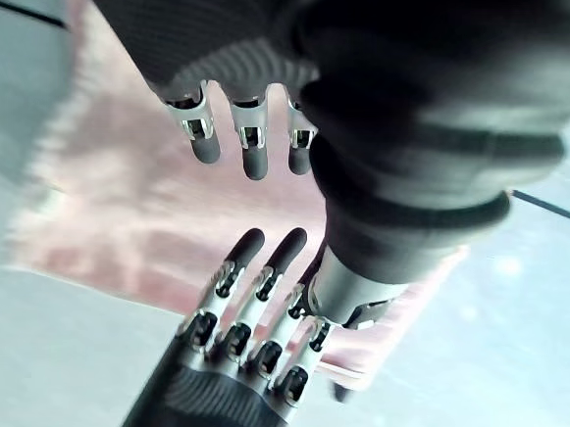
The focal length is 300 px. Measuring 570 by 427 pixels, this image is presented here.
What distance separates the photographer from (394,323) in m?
0.274

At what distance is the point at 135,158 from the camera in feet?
0.826

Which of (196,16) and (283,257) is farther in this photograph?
(283,257)

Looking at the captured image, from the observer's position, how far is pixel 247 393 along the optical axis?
130mm

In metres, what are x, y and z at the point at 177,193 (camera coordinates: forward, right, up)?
(0.258, -0.095, 0.017)

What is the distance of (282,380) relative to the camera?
0.137m

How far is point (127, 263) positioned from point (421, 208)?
286 mm

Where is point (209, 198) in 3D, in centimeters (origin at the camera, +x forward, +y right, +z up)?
(25.6, -6.6, 1.2)

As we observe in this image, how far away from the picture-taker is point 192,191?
0.256m

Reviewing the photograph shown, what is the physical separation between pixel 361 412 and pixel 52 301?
0.418 metres

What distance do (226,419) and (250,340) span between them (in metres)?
0.035

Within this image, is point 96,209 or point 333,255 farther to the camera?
point 96,209

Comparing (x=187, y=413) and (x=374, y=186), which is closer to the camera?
(x=374, y=186)

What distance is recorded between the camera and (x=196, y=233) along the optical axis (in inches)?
10.54

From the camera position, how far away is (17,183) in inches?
12.08

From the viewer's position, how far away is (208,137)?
0.187 meters

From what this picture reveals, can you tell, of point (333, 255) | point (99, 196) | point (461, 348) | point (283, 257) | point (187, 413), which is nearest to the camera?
point (333, 255)

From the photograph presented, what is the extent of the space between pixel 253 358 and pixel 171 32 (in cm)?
13.5

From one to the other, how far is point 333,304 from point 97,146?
0.815 ft

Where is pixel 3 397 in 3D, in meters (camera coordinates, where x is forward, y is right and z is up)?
(0.429, -0.420, -0.274)

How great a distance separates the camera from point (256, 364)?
140mm

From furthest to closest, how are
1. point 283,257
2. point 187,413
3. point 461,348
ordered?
1. point 461,348
2. point 283,257
3. point 187,413
